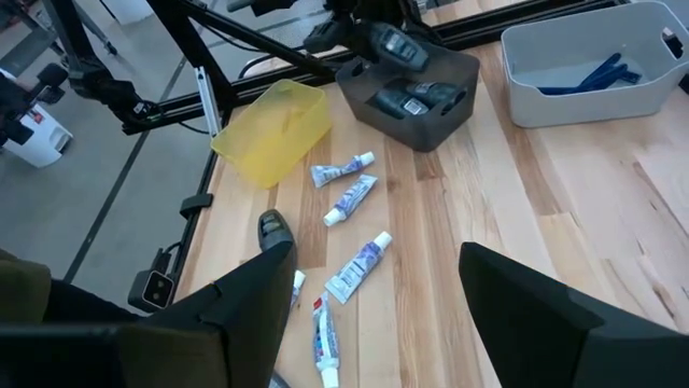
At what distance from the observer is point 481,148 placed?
19.73 inches

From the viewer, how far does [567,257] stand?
1.248 ft

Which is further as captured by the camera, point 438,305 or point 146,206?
point 146,206

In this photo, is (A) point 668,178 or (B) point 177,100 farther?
(B) point 177,100

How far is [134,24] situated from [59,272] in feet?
10.697

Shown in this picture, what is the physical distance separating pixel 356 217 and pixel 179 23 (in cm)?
47.0

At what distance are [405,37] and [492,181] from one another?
24.2 cm

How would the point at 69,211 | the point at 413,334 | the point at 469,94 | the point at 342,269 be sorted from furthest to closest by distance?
the point at 69,211 > the point at 469,94 > the point at 342,269 > the point at 413,334

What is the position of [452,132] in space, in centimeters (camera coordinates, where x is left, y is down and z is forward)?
(-16.5, -9.9, 53.5)

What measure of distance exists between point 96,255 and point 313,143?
1937 mm

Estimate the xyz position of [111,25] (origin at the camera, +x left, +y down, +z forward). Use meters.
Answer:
(2.671, -1.959, 3.969)

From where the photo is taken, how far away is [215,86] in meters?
0.714

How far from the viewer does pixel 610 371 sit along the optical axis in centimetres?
5.3

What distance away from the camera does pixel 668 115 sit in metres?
0.446

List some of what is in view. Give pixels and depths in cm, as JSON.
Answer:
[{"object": "dark grey bin", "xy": [415, 99], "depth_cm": 52.5}]

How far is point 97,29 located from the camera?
11.255 feet

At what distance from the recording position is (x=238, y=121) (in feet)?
1.986

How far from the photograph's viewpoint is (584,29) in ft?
1.630
